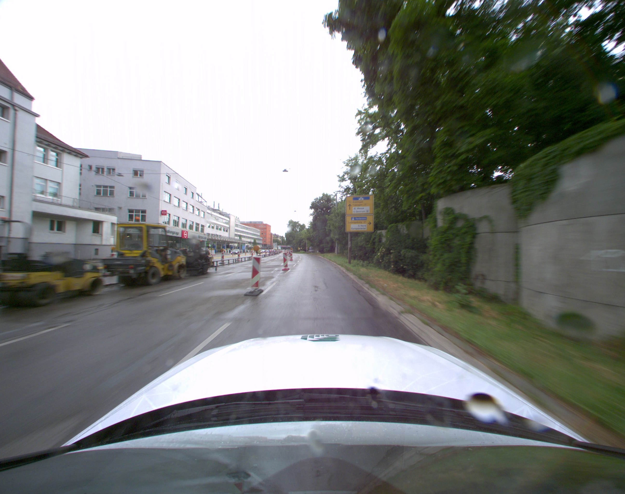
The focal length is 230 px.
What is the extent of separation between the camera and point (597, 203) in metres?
4.12

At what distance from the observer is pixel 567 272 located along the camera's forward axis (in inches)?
180

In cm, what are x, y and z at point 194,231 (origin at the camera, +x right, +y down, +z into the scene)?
(-3111, -358, 5967)

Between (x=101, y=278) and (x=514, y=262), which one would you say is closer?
(x=514, y=262)

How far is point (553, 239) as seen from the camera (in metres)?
4.85

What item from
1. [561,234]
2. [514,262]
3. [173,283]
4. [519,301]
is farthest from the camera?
[173,283]

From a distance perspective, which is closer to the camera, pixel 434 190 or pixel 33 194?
pixel 434 190

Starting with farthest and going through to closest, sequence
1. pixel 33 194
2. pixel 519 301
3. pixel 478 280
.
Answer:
pixel 33 194
pixel 478 280
pixel 519 301

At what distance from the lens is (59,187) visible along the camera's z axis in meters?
29.0

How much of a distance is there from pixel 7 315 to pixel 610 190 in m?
13.0

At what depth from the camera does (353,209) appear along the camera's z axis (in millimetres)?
19579

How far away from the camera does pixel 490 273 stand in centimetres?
753

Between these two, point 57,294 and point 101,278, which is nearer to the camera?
point 57,294

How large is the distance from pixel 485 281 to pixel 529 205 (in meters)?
3.02

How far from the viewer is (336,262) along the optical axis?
21376mm

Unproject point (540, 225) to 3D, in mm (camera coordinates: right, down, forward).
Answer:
(4953, -443, 5172)

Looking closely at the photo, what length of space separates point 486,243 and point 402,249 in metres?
7.39

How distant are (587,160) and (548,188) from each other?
74 centimetres

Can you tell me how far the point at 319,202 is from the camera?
176 ft

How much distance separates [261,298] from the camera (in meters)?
7.81

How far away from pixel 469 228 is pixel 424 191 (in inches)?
149

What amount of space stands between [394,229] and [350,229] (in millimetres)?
3653

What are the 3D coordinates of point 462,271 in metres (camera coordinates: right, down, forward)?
(5.03, 0.90, 8.09)
